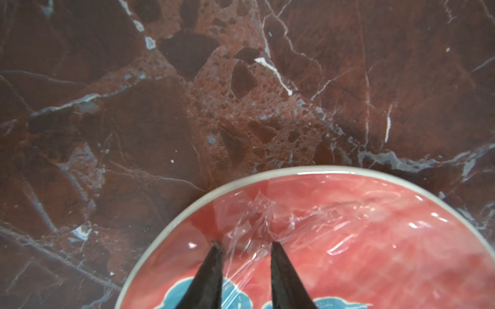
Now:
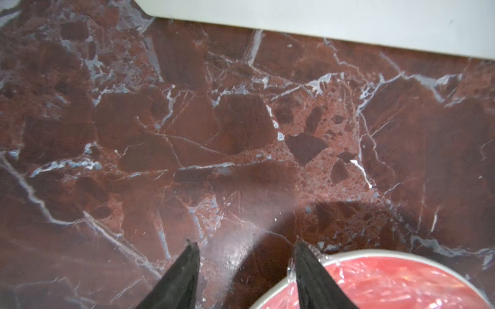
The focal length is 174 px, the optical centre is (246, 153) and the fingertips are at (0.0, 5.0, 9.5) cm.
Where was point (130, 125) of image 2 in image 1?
out of view
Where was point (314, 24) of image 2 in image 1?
out of view
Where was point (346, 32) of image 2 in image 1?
out of view
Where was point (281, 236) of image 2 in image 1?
[185, 181]
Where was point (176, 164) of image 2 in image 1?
[25, 110]
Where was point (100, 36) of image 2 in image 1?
out of view
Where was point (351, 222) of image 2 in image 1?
[273, 148]
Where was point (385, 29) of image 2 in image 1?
out of view
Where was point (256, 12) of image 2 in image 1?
out of view
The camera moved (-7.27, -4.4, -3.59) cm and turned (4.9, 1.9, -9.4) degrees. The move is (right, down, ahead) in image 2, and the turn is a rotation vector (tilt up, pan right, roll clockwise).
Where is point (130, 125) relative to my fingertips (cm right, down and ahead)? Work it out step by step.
Match in image 1: out of view, so can't triangulate
Depth by eye ≈ 13.2 cm
Right of the camera ≈ -8.9 cm
Down from the camera ≈ -2.0 cm
From the fingertips = (right, down, depth) - fingertips = (-8.9, -2.0, 13.2) - (0.0, 5.0, 9.5) = (-8.9, -7.0, 3.7) cm
Would closing now pinch that exact spot? no
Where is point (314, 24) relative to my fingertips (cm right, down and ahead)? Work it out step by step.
Match in image 1: out of view, so can't triangulate
Depth by eye ≈ 11.1 cm
Right of the camera ≈ 4.3 cm
Down from the camera ≈ -7.8 cm
From the fingertips = (right, down, depth) - fingertips = (4.3, -7.8, 11.1) - (0.0, 5.0, 9.5) = (4.3, -12.8, 1.6) cm
Would closing now pinch that exact spot? no
